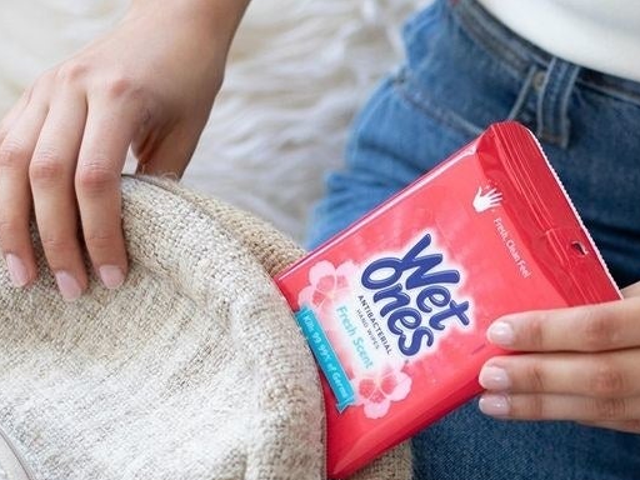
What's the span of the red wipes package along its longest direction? I make the red wipes package about 14.3 cm.
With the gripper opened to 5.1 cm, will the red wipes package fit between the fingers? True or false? False.
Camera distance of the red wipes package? Depth: 77.7 cm.
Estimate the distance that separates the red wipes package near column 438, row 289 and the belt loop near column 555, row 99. My estimate is 19.1 cm.
